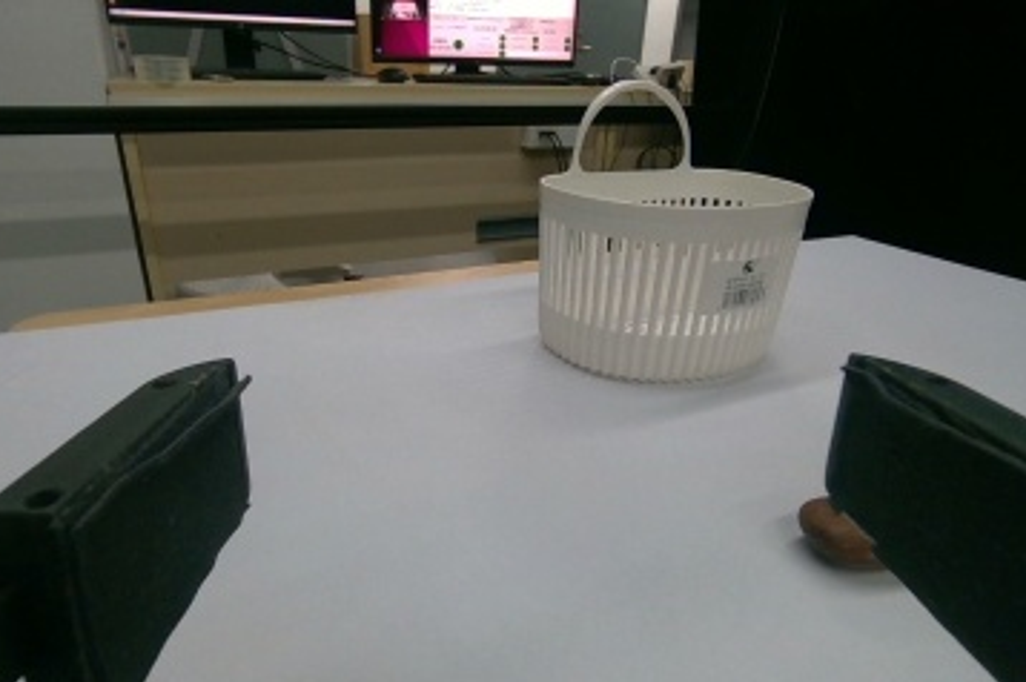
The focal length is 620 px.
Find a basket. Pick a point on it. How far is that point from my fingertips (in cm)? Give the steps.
Where the fingertips would meet: at (523, 385), depth ≈ 11.4 cm
Basket: at (666, 242), depth ≈ 31.1 cm
Ahead = object depth - fingertip depth = 31.1 - 11.4 = 19.7 cm
Right of the fingertips ≈ 8.8 cm
Down from the fingertips ≈ -5.9 cm
Total distance = sqrt(ahead^2 + right^2 + down^2) = sqrt(19.7^2 + 8.8^2 + (-5.9)^2) = 22.4 cm
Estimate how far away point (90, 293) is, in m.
1.30
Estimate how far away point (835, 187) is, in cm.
115.8
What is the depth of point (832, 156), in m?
1.16
